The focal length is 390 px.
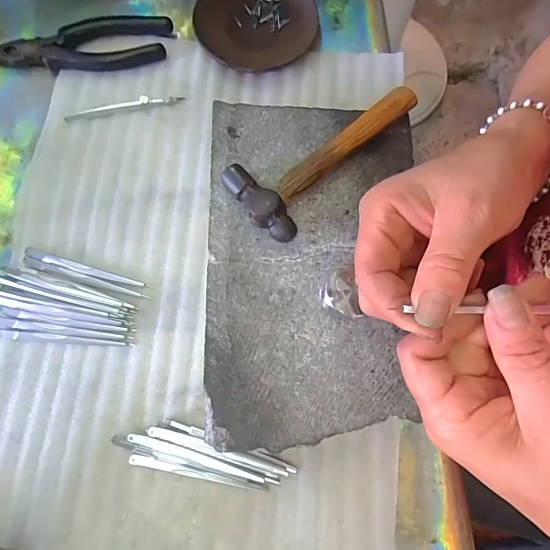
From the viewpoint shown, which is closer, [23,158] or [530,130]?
[530,130]

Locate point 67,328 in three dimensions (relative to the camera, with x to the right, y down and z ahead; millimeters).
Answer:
(-163, 42, 306)

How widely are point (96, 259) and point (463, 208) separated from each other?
0.274 m

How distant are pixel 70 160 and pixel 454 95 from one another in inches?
39.82

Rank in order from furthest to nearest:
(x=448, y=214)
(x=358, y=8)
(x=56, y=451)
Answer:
(x=358, y=8), (x=56, y=451), (x=448, y=214)

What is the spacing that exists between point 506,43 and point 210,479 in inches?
50.96

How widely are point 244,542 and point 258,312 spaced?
165 mm

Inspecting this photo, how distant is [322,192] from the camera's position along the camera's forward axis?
0.937ft

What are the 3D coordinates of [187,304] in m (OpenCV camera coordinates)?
(-0.071, 0.024, 0.317)

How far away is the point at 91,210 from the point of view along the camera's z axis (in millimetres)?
334

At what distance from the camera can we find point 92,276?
31.8 cm

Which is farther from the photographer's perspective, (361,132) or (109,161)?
(109,161)

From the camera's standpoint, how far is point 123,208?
337mm

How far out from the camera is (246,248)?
0.894 ft

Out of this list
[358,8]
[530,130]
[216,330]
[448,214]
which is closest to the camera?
[448,214]

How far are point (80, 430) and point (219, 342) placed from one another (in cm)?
13.5

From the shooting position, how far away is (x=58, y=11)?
0.403 m

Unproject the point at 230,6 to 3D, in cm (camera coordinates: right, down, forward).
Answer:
(-4.4, -26.6, 39.1)

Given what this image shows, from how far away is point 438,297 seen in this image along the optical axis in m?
0.171

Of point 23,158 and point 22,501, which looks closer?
point 22,501

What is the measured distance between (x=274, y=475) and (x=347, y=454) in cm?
5.7

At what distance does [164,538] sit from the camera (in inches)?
10.87

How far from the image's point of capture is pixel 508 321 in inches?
6.76
